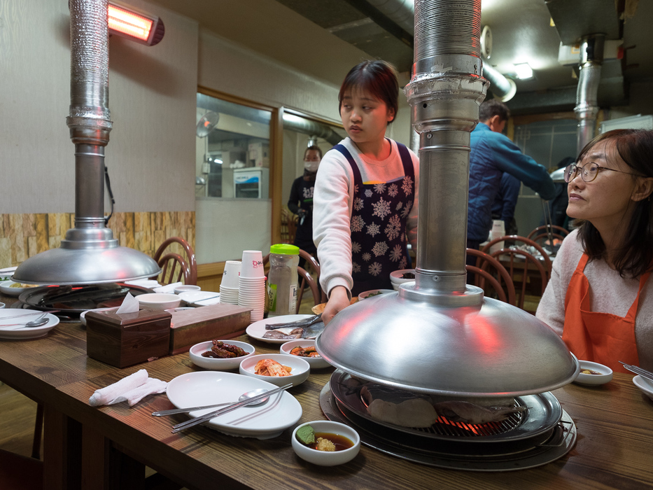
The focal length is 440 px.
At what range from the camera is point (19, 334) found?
126cm

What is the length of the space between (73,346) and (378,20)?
394 centimetres

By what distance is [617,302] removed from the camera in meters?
1.34

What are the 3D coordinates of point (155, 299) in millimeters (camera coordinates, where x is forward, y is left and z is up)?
(1594, 619, -196)

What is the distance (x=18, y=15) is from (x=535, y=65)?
634cm

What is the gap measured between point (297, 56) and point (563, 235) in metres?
4.27

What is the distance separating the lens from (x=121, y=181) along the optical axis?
12.6ft

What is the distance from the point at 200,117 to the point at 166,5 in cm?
113

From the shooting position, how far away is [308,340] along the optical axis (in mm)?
1198

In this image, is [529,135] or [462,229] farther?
[529,135]

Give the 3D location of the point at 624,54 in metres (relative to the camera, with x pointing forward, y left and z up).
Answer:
(6.09, -4.03, 2.57)

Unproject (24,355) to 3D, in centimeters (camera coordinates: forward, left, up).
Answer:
(114, 78, -29)

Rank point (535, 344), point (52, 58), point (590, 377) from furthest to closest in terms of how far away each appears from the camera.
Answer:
1. point (52, 58)
2. point (590, 377)
3. point (535, 344)

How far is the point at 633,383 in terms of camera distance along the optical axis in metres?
1.05

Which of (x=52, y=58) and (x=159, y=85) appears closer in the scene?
(x=52, y=58)

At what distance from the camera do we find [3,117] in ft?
9.90

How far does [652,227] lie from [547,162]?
7818 mm

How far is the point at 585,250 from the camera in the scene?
1444mm

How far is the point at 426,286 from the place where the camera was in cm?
82

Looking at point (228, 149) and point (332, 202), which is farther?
point (228, 149)

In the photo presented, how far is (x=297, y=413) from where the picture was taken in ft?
2.54

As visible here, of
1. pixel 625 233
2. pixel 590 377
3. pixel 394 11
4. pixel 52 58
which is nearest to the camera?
pixel 590 377

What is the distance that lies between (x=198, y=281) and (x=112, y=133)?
1.74 meters
